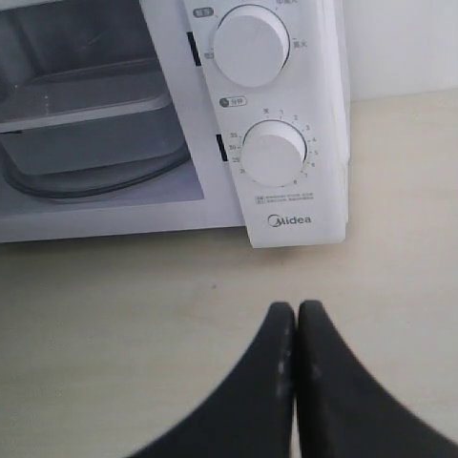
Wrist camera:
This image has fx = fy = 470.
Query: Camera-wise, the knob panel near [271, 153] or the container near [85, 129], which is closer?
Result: The knob panel.
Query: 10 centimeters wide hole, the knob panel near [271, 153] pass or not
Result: Yes.
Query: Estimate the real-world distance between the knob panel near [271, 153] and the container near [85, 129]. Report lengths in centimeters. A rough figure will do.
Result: ~25 centimeters.
